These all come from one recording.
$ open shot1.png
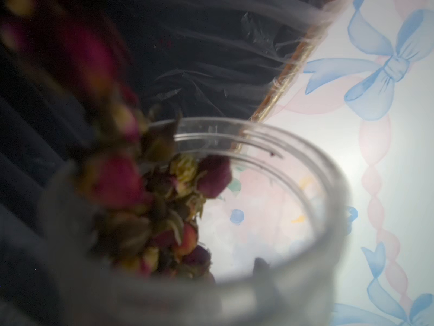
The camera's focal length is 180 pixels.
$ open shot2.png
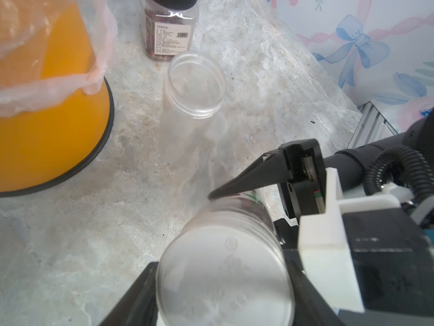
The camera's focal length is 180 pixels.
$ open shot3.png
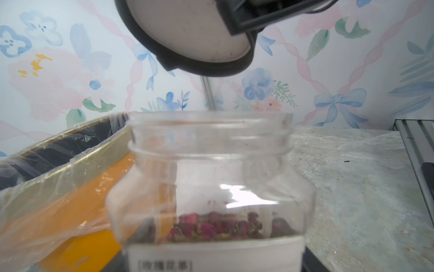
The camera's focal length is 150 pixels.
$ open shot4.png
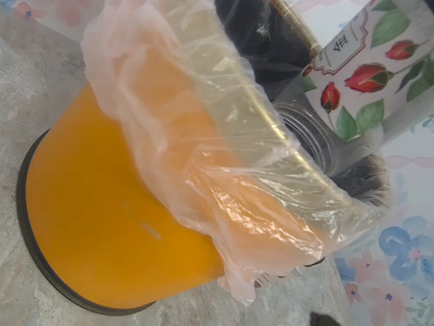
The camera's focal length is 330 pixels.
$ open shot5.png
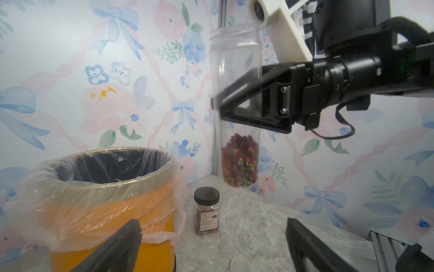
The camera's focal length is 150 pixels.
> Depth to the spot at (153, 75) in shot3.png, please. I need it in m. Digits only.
0.622
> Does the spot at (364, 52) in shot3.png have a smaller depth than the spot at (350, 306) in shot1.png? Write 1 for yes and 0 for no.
0
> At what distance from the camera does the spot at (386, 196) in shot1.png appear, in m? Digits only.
0.295
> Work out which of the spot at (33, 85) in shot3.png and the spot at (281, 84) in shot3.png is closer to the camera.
spot at (33, 85) in shot3.png
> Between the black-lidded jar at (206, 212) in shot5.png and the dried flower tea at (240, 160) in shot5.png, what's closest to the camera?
dried flower tea
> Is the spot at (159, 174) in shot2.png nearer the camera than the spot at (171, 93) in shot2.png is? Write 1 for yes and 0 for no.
0
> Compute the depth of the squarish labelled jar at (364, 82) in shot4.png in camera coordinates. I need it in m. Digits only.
0.177
